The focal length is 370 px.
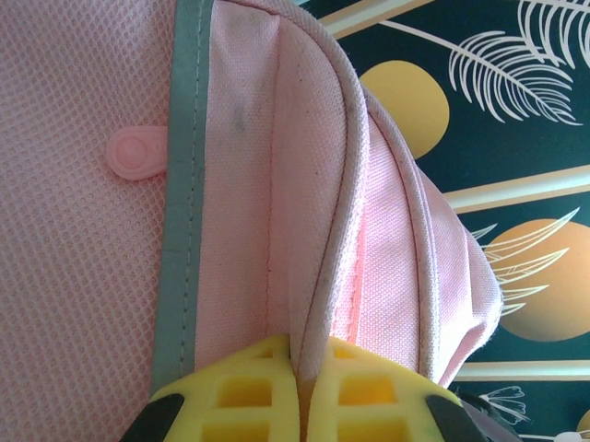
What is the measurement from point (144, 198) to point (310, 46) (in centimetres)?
5.4

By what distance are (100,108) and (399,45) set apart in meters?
0.624

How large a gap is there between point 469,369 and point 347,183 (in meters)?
0.795

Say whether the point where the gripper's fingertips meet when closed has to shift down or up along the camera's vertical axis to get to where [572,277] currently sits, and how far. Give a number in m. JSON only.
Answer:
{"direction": "down", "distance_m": 0.059}

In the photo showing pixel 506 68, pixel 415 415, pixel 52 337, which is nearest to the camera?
pixel 415 415

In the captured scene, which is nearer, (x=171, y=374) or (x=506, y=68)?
(x=171, y=374)

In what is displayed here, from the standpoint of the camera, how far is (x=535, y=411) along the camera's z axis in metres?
0.707

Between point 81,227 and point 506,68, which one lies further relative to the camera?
point 506,68

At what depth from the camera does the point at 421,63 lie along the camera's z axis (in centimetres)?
60.2

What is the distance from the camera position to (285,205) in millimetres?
86

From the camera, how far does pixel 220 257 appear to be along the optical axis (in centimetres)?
8.8

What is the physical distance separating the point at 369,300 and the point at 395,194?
2.9 cm

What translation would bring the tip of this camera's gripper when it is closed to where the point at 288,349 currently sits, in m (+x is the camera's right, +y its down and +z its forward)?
(-0.003, -0.006, -0.013)

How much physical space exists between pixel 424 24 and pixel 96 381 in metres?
0.669

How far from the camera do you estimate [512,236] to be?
629 millimetres

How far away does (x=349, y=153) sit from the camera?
79 millimetres

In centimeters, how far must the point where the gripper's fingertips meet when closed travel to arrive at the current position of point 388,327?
2.5

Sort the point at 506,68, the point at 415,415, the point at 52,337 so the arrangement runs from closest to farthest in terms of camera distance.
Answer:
1. the point at 415,415
2. the point at 52,337
3. the point at 506,68

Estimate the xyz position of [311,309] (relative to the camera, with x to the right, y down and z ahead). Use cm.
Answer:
(0.4, 1.7, 7.2)

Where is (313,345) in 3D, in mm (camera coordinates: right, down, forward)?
(4, 25, 73)

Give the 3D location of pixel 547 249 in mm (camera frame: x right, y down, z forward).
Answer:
(432, 44, 615)

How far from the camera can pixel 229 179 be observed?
0.091 meters

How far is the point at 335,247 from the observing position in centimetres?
7.4

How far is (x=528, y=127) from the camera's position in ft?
1.887

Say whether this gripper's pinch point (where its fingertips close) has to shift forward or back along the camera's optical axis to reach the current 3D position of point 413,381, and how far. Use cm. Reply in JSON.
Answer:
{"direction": "back", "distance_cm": 2.6}

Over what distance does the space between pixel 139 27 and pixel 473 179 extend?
0.639 m

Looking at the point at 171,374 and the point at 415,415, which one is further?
the point at 171,374
